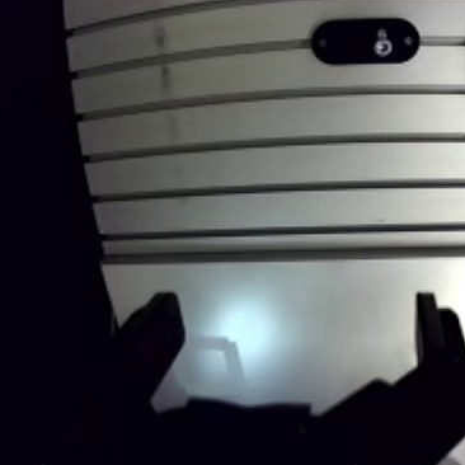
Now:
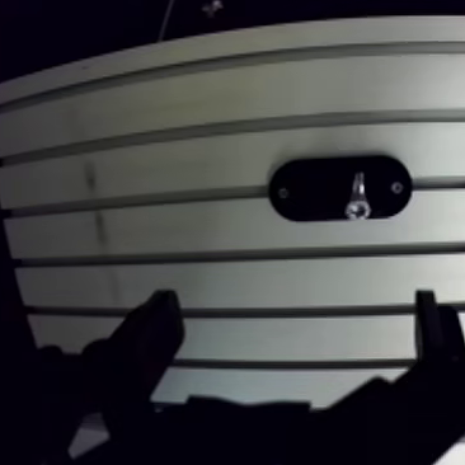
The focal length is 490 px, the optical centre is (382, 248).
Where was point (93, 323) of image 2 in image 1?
[147, 161]
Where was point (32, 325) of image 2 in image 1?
[87, 172]
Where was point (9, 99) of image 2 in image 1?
out of view
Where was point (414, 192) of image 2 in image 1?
[421, 46]
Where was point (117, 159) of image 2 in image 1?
[186, 22]
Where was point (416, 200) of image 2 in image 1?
[422, 52]
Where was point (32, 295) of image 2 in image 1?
[91, 145]
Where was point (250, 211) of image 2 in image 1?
[295, 58]
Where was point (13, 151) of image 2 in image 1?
[87, 22]
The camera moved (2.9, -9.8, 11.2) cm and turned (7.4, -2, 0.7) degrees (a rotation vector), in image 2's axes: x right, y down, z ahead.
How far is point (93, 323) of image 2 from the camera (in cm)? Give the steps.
Match in image 1: (147, 161)
Lens distortion: too large to triangulate
Depth by eye ≈ 39.5 cm
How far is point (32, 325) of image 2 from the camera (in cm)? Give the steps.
Match in image 1: (87, 172)
Lens distortion: too large to triangulate
Depth by eye ≈ 39.9 cm
